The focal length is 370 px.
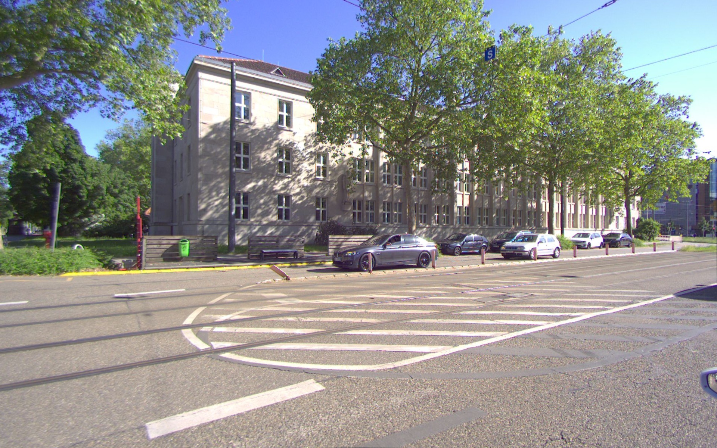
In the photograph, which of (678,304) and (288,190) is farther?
(288,190)

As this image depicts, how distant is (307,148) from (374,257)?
679 inches

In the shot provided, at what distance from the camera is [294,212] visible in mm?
28912

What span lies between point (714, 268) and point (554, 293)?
33.5 ft

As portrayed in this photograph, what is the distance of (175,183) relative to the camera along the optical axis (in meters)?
32.8

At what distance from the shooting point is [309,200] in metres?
29.6

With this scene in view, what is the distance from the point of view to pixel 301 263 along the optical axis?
1781 centimetres

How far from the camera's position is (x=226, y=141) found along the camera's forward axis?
2592cm

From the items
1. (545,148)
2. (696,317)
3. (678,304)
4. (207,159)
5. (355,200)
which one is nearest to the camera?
(696,317)

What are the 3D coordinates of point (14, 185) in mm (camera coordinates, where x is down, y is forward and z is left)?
(-4694, 43492, 41013)

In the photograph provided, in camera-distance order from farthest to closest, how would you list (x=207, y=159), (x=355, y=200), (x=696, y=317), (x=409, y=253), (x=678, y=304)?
(x=355, y=200), (x=207, y=159), (x=409, y=253), (x=678, y=304), (x=696, y=317)

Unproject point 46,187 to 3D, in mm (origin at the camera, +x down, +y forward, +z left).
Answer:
(-3972, 38717, 33130)

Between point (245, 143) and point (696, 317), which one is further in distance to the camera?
point (245, 143)

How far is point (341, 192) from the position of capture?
31.2m

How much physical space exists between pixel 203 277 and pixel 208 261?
398cm

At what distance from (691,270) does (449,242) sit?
12.6 m

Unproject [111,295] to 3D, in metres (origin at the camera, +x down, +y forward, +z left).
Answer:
(1.55, 8.56, 5.82)

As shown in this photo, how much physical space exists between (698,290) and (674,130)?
116ft

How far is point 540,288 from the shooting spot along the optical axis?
374 inches

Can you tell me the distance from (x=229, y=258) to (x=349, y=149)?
17.3 metres

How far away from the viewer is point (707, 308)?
722 cm

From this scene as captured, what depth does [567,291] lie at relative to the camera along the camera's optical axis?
9200 millimetres

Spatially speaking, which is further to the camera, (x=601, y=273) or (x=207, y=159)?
(x=207, y=159)
